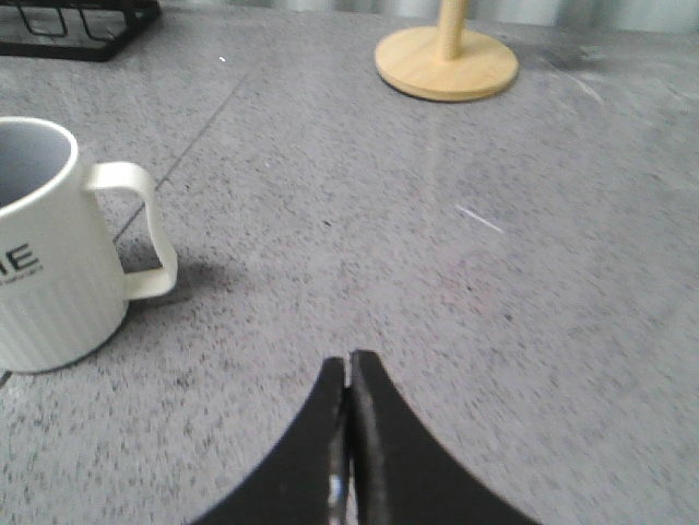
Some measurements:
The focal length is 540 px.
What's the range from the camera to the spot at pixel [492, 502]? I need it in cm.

6.3 cm.

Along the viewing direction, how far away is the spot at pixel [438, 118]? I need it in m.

0.434 m.

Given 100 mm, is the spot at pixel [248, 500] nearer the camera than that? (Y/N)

Y.

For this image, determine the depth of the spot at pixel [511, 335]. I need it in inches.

10.8 in.

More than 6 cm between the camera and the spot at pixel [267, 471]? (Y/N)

Y.

